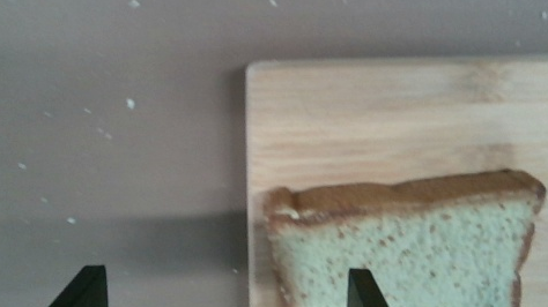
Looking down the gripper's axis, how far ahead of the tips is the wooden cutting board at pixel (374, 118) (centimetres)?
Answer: 2.7
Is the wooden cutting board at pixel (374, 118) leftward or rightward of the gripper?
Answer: right
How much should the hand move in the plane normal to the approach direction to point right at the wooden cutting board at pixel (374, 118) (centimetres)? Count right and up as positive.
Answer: [5.8, 5.7]
